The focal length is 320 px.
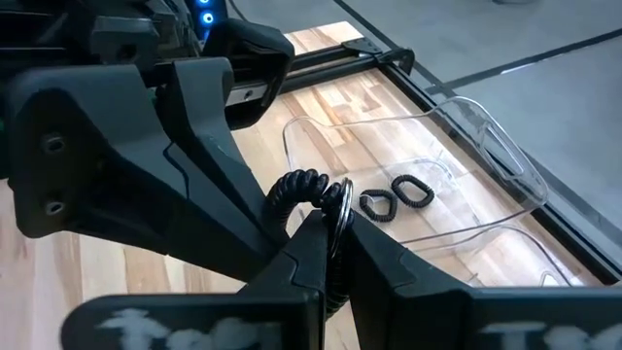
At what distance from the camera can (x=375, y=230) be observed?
3.42 inches

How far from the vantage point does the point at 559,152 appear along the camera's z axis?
1.694 meters

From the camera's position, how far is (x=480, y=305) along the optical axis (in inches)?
1.38

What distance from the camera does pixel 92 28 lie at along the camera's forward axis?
0.094 meters

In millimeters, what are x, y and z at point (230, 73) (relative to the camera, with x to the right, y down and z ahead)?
(-30, -38, 122)

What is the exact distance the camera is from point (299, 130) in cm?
50.5

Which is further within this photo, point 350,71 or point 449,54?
point 449,54

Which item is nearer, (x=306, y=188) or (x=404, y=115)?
(x=306, y=188)

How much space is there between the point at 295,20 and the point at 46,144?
2.673 meters

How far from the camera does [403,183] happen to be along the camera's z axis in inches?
17.54

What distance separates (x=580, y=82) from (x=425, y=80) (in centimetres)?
106.4

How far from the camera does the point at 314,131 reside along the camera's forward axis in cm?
50.5

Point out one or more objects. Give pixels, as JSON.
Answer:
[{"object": "black coiled hair tie", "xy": [295, 187]}, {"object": "clear tray", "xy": [486, 159]}]

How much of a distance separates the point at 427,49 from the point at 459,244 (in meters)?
2.252

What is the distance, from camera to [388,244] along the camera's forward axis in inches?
3.06

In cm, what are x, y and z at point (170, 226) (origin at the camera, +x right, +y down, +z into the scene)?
(-4.2, 1.6, 9.5)

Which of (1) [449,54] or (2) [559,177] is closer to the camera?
(2) [559,177]
